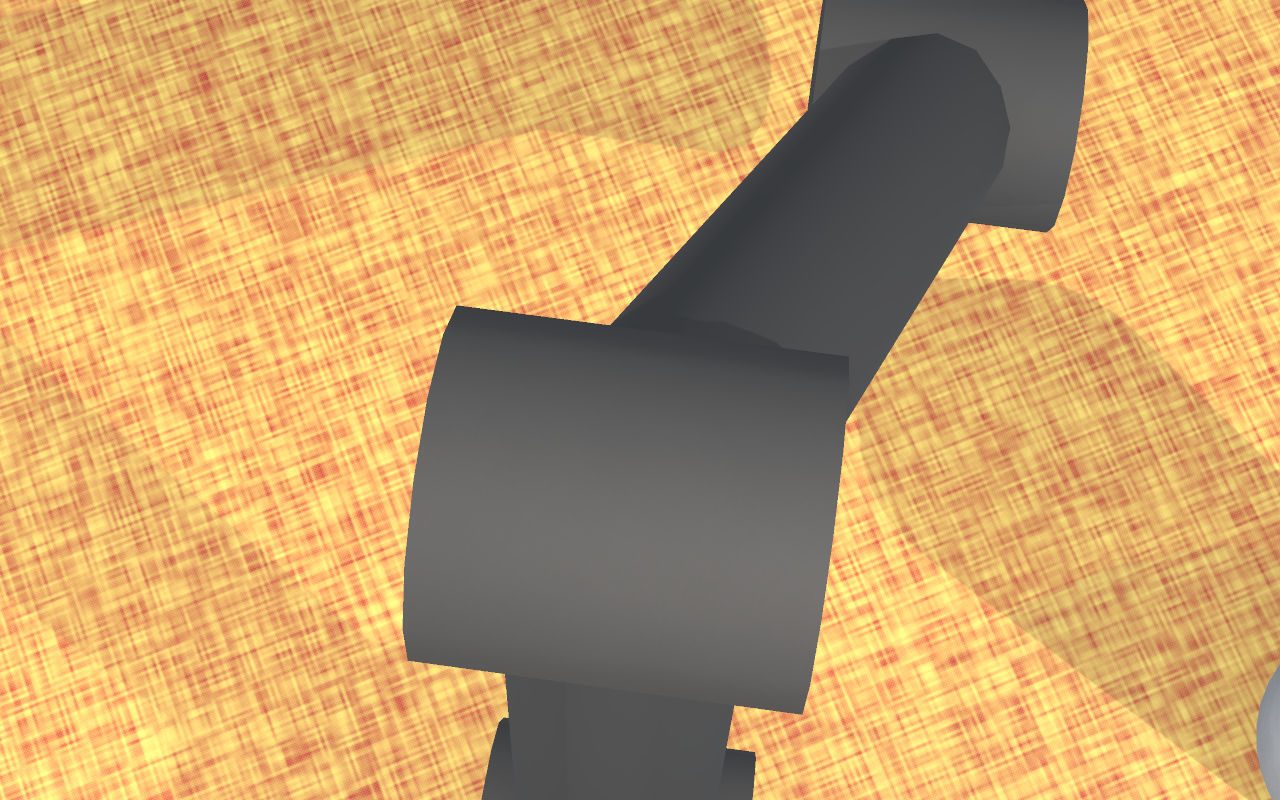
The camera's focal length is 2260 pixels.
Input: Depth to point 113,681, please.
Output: 77.8 cm.
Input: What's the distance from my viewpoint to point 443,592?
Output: 40.2 cm.
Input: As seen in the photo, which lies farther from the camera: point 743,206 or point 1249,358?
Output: Point 1249,358.
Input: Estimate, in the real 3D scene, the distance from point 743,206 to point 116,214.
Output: 38.3 cm.
